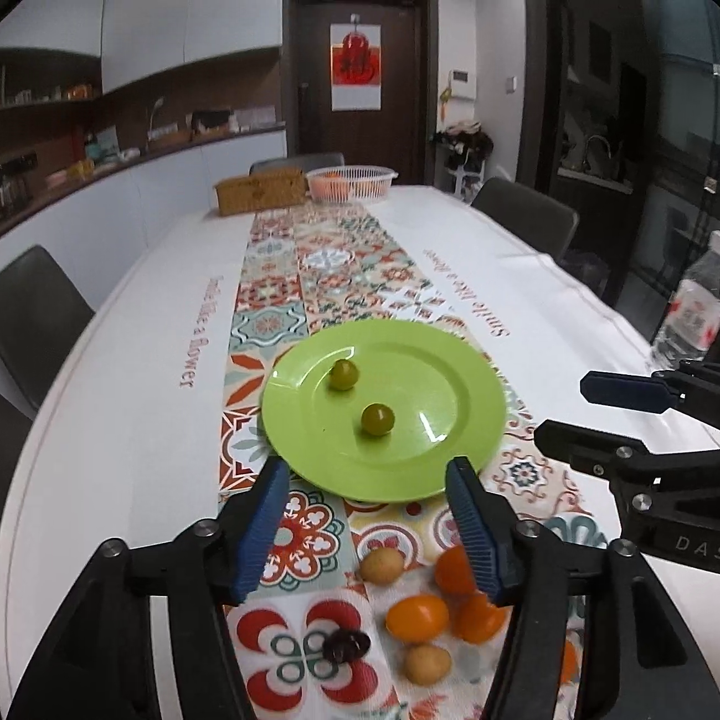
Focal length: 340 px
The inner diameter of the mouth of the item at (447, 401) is 0.193 metres.
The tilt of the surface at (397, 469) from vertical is 66 deg.
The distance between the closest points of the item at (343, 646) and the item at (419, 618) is 0.012 metres.
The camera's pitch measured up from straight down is 50 deg.
